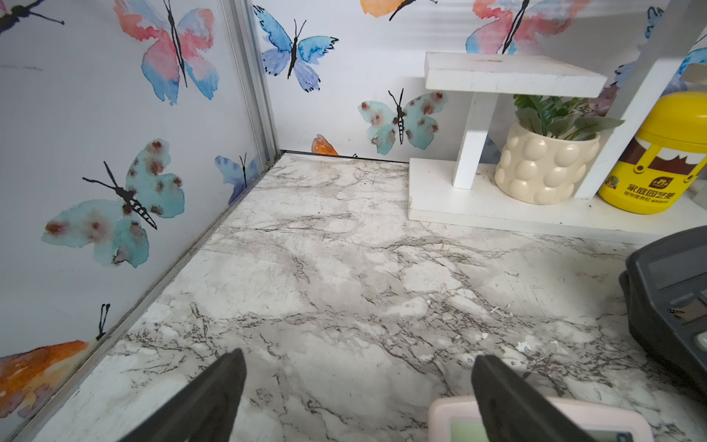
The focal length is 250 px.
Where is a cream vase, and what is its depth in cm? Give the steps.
Position in the image: (541, 166)
Opposite edges: (540, 204), (550, 137)
Span in the image = sqrt((550 - 540)**2 + (204 - 137)**2) = 68 px
Physical span ~ 8.0 cm
Distance = focal length * physical span / span in the image = 250 * 8.0 / 68 = 29.4 cm
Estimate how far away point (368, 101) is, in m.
0.440
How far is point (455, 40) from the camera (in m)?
0.369
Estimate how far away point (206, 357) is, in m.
0.202
